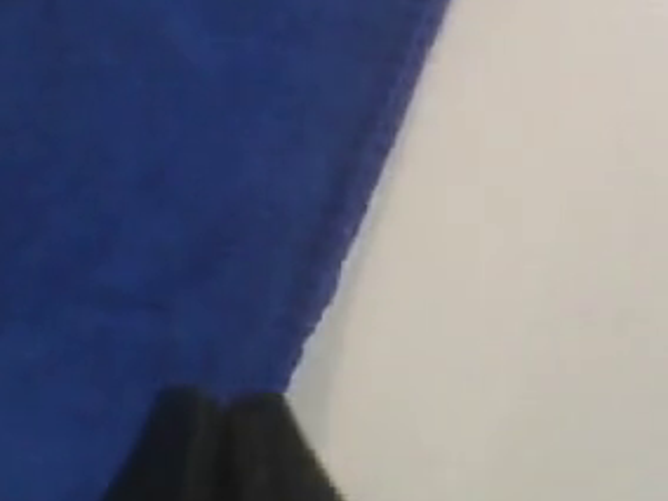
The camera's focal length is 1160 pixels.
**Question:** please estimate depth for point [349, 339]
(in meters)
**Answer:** 0.235

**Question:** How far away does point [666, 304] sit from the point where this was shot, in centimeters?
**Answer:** 24.6

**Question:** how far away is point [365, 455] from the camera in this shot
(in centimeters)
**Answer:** 23.3

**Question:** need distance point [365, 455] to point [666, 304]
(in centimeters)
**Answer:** 6.9

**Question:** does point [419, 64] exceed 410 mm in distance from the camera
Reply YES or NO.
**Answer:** NO

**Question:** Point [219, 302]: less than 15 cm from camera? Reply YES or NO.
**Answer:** NO

